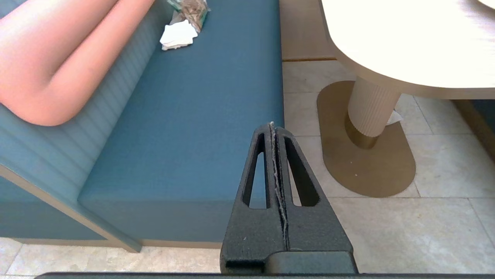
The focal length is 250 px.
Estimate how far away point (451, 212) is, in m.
0.897
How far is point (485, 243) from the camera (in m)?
0.826
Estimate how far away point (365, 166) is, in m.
1.045
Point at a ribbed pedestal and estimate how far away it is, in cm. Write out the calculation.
Position in the image: (373, 108)
Edge pixels: (348, 107), (386, 122)
Apparent size = √((386 − 348)² + (122 − 107)²) = 41 px
Physical size ≈ 16.3 cm
Depth = focal length × physical size / apparent size = 250 × 16.3 / 41 = 99.4 cm
